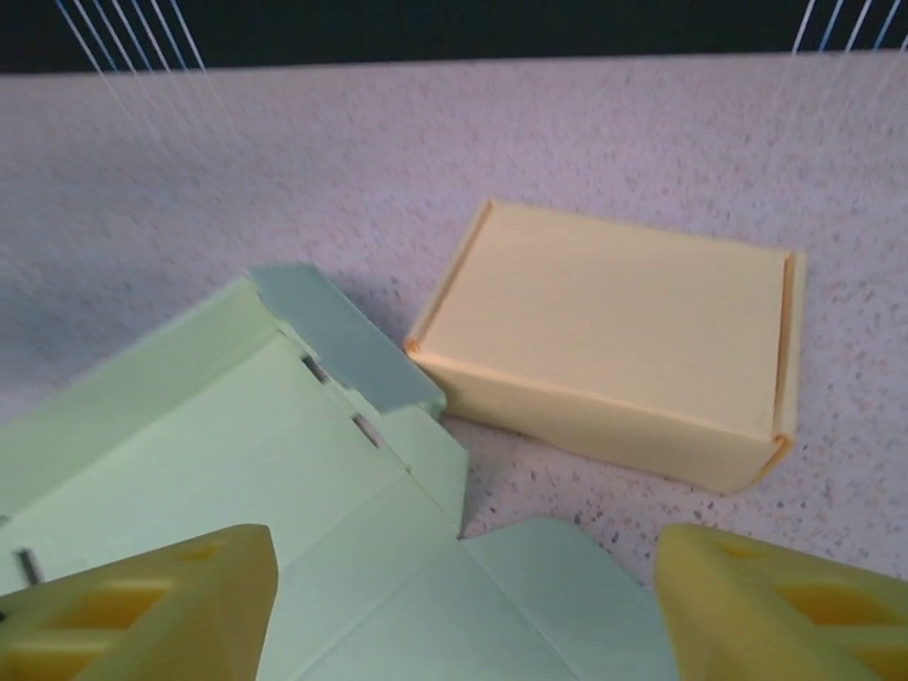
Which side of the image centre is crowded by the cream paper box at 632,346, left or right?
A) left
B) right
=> B
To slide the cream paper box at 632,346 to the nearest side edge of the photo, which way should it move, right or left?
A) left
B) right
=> B
